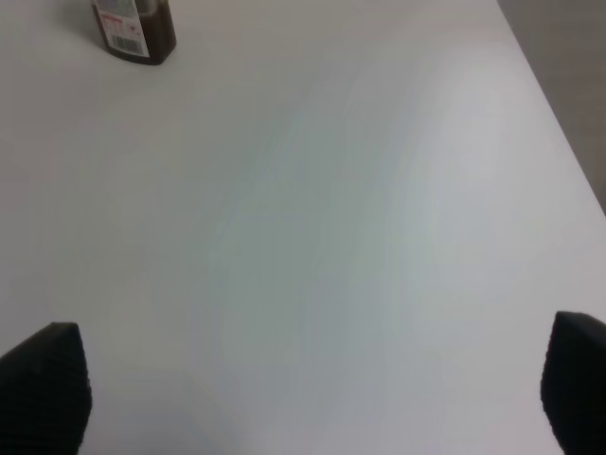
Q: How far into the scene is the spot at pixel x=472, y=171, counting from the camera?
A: around 43.2 cm
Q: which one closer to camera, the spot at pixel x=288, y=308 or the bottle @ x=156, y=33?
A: the spot at pixel x=288, y=308
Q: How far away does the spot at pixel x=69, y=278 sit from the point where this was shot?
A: around 35.8 cm
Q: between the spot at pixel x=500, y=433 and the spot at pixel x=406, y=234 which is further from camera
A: the spot at pixel x=406, y=234
